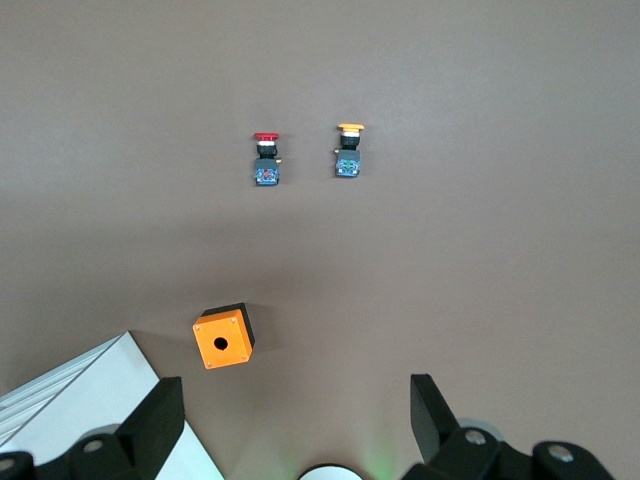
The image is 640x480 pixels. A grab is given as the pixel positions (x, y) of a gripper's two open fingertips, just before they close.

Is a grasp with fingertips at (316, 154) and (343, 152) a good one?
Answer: No

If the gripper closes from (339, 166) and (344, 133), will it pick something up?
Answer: No

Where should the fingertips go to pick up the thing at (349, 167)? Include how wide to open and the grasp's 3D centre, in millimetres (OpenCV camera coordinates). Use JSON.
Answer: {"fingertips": [[331, 149], [365, 152]], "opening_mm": 53, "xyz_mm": [40, -139, 595]}

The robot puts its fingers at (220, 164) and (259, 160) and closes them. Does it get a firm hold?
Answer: No

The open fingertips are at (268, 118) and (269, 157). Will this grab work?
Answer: No

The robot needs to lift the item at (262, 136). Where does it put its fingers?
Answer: [[251, 159], [285, 159]]

